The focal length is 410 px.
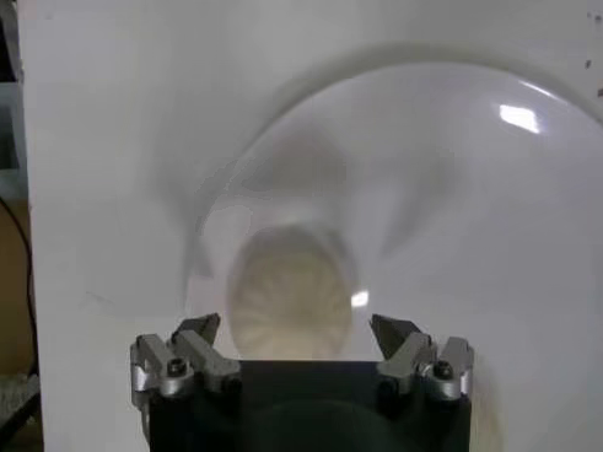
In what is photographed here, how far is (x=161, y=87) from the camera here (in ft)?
0.908

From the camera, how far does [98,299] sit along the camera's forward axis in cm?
27.8

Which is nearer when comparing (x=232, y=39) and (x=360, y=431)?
(x=360, y=431)

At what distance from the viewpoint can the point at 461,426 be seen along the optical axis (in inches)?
5.41

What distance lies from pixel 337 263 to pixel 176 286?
11.3 cm

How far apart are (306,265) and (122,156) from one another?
0.149 metres

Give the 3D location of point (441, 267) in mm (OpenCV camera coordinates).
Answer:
(95, 28, 284)

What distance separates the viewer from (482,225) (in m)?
0.284

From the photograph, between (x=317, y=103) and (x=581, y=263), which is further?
(x=581, y=263)

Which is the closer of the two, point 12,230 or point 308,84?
point 308,84

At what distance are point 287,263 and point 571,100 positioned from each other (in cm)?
22.7

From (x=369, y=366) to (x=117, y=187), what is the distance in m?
0.210

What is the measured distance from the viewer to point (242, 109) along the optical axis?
280 mm

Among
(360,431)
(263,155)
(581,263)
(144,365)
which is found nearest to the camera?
(360,431)

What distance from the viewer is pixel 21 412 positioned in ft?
2.579

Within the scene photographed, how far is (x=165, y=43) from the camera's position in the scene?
276mm

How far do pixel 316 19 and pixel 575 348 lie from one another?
28.7 centimetres

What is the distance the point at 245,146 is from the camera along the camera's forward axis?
0.281 metres

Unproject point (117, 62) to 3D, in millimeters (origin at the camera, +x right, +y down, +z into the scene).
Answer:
(-128, -114, 275)

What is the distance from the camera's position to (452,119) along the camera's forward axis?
274 mm

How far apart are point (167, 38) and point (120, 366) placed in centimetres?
23.2

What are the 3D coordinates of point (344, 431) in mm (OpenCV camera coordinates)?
(13, 62, 122)

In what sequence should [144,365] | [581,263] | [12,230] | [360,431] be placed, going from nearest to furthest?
[360,431]
[144,365]
[581,263]
[12,230]
